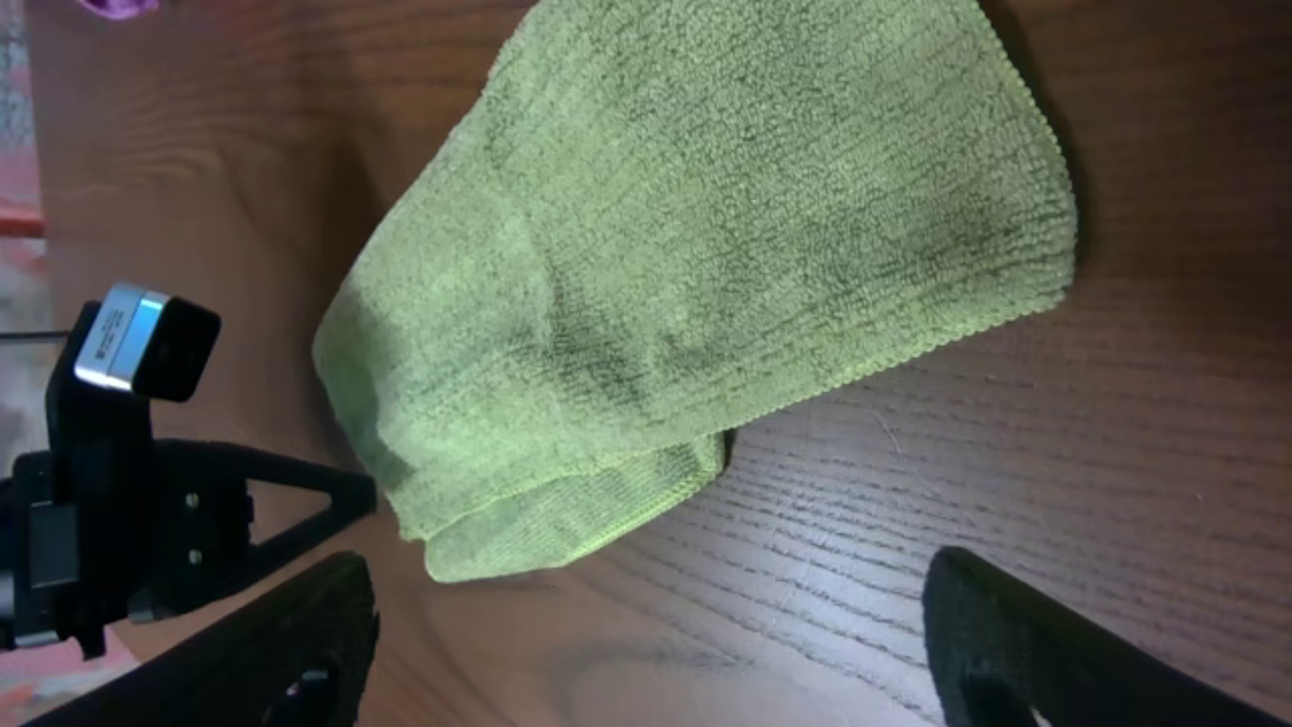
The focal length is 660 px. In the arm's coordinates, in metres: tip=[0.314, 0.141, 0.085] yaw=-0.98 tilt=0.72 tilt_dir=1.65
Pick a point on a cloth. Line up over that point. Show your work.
Cloth: at (737, 200)
Spot straight below the gripper: (868, 466)
Error right in the picture ≈ -0.035 m
Error up in the picture ≈ 0.070 m
Picture right, in the arm's axes = (cos(yaw), sin(yaw)) = (cos(-0.98), sin(-0.98)) = (0.557, -0.830)
Picture up, in the arm's axes = (-sin(yaw), cos(yaw)) = (0.830, 0.557)
Move = error right × picture right + error up × picture up = -0.035 × (0.557, -0.830) + 0.070 × (0.830, 0.557) = (0.039, 0.068) m
New position = tip + move = (0.314, 0.141) + (0.039, 0.068) = (0.353, 0.209) m
Length of the move = √(0.039² + 0.068²) = 0.078 m
Lined up to begin with (within 0.02 m)? 0.078 ≥ 0.02, so no
